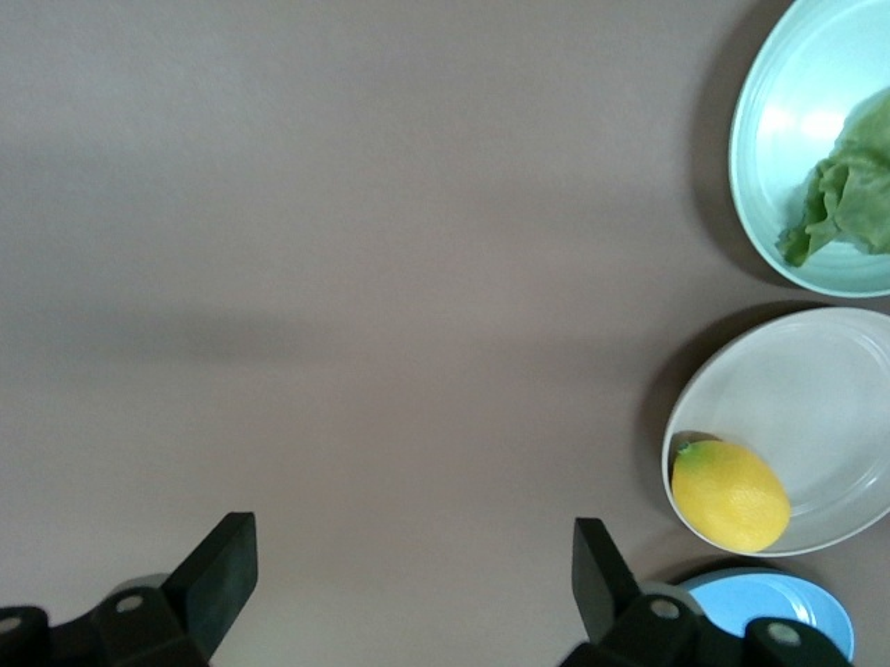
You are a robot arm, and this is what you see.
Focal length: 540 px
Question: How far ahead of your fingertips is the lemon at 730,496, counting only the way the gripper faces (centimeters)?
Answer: 17.6 centimeters.

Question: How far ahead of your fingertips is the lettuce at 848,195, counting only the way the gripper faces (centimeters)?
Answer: 17.3 centimeters.

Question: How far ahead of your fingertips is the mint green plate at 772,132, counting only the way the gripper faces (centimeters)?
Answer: 17.1 centimeters.

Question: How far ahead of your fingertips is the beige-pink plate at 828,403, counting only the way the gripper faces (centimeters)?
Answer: 21.9 centimeters.

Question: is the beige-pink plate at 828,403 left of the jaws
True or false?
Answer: False.

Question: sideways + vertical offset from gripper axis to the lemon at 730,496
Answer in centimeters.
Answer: Right: 19.1 centimeters; down: 5.5 centimeters.

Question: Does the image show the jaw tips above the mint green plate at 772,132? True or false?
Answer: False.

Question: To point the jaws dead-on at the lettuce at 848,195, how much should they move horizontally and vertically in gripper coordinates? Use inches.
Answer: Right: 9.9 inches; up: 5.3 inches.

